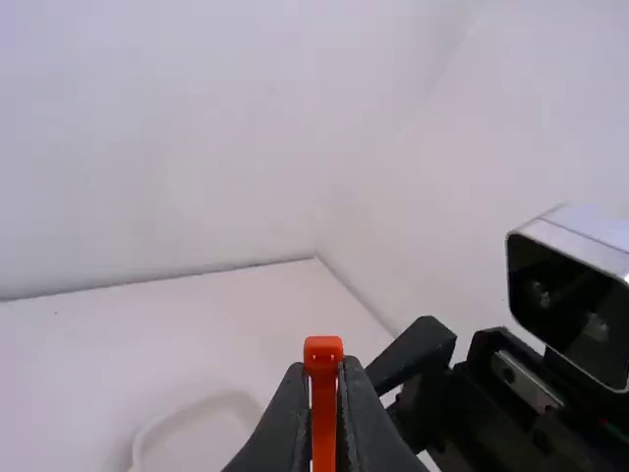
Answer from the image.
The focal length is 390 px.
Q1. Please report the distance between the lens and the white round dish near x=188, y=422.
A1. 19.9 inches, roughly.

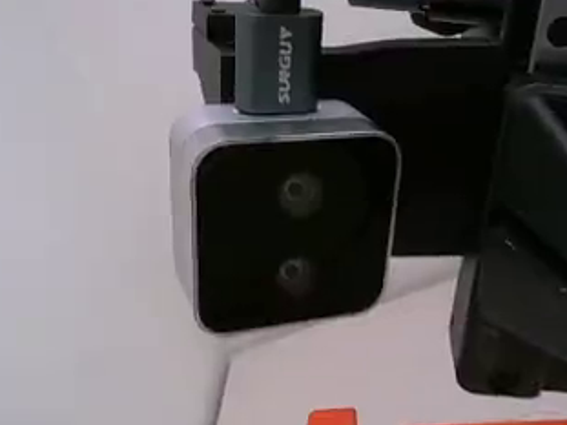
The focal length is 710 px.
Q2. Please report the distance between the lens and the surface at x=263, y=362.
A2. 38.4 inches, roughly.

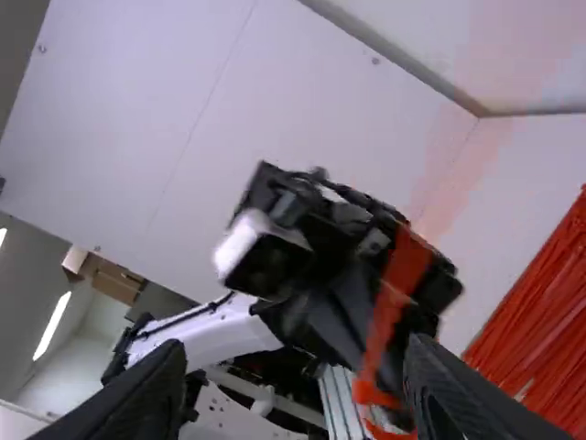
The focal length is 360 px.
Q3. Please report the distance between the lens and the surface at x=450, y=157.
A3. 35.4 inches, roughly.

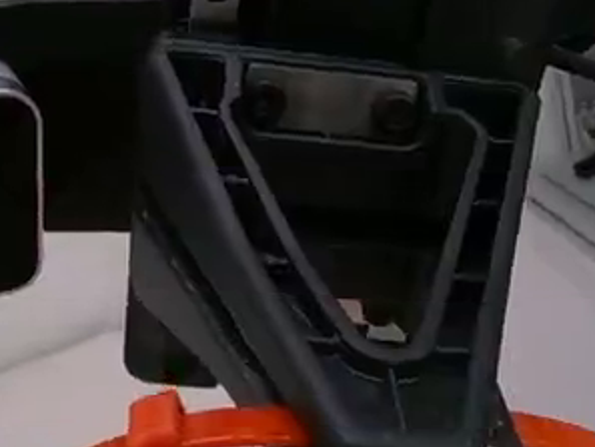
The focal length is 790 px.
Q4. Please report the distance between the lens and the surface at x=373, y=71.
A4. 5.2 inches, roughly.

